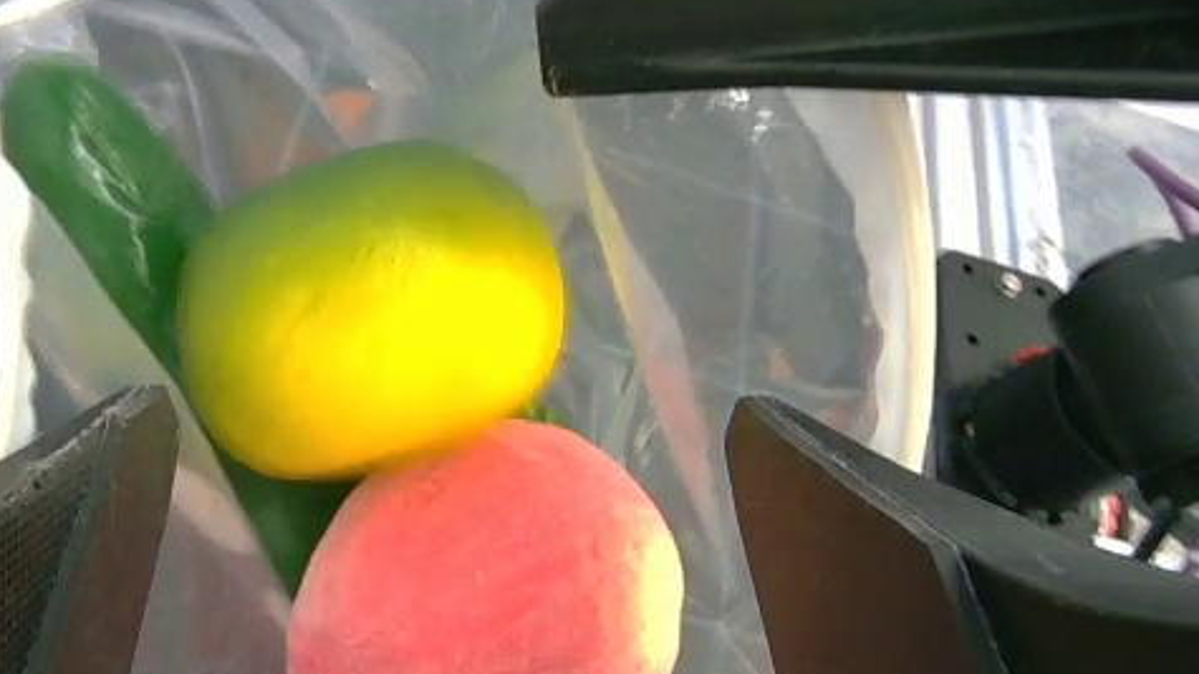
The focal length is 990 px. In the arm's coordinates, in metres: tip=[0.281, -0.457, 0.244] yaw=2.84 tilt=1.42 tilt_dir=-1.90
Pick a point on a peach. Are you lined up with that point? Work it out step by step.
Peach: at (490, 597)
Going straight down, the gripper lands at: (414, 493)
Offset right in the image ≈ 0.014 m
Offset up in the image ≈ -0.019 m
Image right, in the arm's axes = (cos(yaw), sin(yaw)) = (cos(2.84), sin(2.84)) = (-0.955, 0.297)
Image up, in the arm's axes = (-sin(yaw), cos(yaw)) = (-0.297, -0.955)
Move = offset right * image right + offset up * image up = 0.014 * (-0.955, 0.297) + (-0.019) * (-0.297, -0.955) = (-0.008, 0.022) m
Target = tip + move = (0.281, -0.457) + (-0.008, 0.022) = (0.273, -0.435) m
Length of the move = sqrt((-0.008)^2 + 0.022^2) = 0.023 m
Lined up (within 0.02 m)? 0.023 >= 0.02, so no
